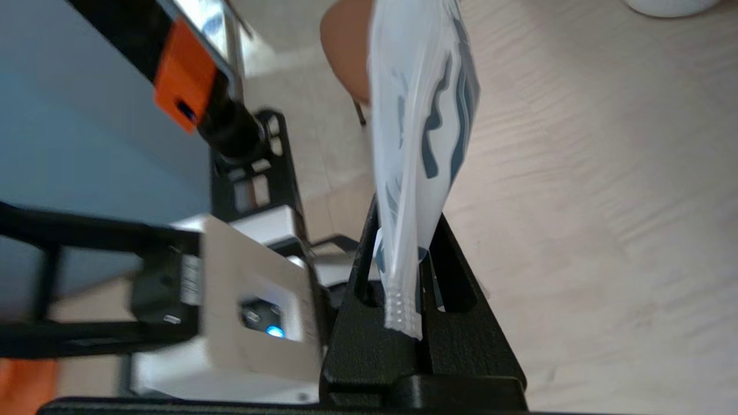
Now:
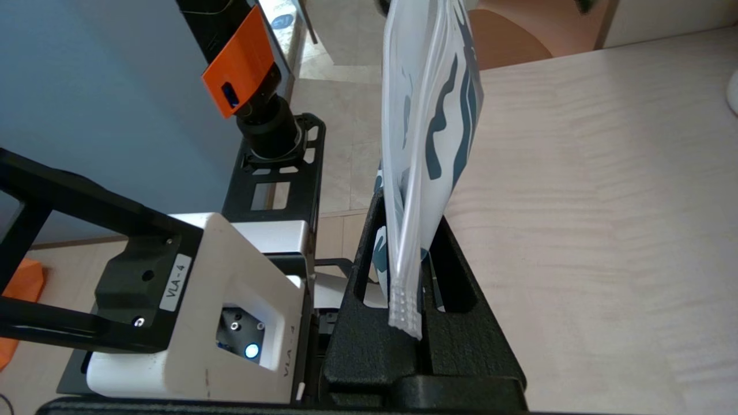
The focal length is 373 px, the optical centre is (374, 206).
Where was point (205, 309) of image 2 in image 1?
[225, 300]
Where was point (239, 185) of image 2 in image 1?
[218, 189]
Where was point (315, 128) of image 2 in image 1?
[274, 119]
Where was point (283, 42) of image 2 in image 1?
[220, 46]
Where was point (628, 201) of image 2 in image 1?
[559, 107]
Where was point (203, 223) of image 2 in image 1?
[200, 227]
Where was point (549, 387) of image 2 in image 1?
[525, 276]
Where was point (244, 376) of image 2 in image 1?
[274, 348]
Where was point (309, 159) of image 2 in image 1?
[277, 150]
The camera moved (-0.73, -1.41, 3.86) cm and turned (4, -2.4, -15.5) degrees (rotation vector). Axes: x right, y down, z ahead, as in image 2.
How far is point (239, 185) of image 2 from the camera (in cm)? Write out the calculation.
In image 1: (218, 189)
Lens distortion: small
With the camera's turn undone = (218, 189) rotated by (-4, 2.4, 15.5) degrees = (243, 177)
Parallax in y = 177 − 185 = -8 px, too small to triangulate
Depth ≈ 61.3 cm
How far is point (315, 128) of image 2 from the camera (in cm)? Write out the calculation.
In image 1: (274, 119)
Lens distortion: small
With the camera's turn undone = (274, 119) rotated by (-4, 2.4, 15.5) degrees = (314, 126)
Parallax in y = 126 − 128 = -2 px, too small to triangulate
Depth ≈ 67.2 cm
